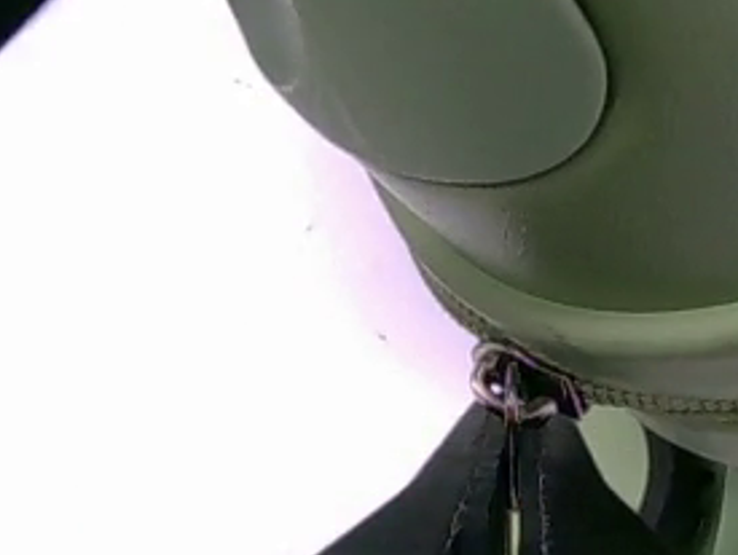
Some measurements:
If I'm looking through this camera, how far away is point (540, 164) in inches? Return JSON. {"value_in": 4.0}
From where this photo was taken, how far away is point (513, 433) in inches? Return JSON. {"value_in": 5.2}
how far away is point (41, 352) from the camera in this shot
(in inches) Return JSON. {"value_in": 15.8}
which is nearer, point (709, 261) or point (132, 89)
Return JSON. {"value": "point (709, 261)"}
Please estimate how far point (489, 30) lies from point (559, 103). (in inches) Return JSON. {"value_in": 0.4}
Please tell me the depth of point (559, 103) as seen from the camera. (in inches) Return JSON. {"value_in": 3.7}
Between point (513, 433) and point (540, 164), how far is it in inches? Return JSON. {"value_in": 1.7}
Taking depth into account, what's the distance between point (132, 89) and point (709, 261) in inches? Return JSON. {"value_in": 14.9}
